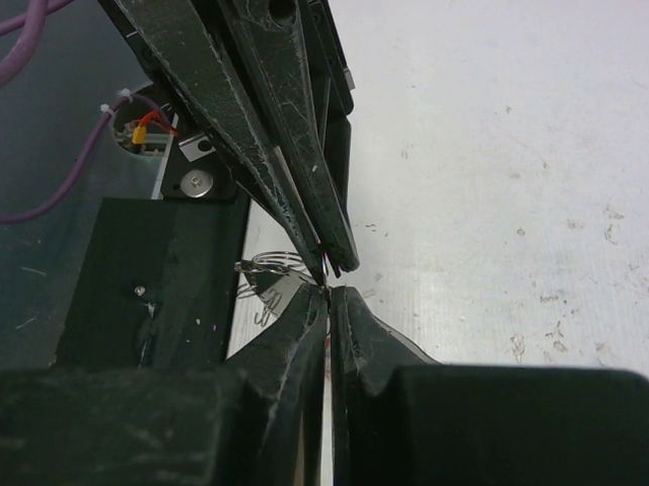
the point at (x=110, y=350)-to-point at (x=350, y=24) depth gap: 5.7 inches
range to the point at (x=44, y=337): 14.1 inches
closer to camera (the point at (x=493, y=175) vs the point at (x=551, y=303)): the point at (x=551, y=303)
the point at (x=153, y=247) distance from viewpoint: 15.2 inches
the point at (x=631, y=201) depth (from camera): 15.1 inches
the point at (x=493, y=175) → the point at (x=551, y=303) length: 5.0 inches
